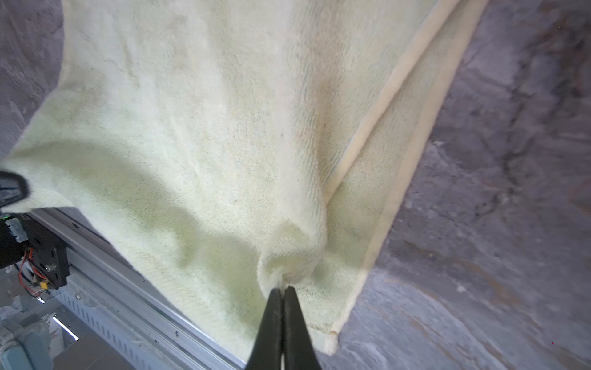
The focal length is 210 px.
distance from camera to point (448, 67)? around 0.09 metres
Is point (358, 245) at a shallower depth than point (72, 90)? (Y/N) Y
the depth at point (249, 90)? around 0.11 metres
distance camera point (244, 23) around 0.10 metres
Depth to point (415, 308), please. around 0.11 metres
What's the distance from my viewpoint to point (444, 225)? around 0.10 metres
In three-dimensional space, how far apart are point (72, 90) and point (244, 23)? around 0.16 metres
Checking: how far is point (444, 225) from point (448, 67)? around 0.07 metres
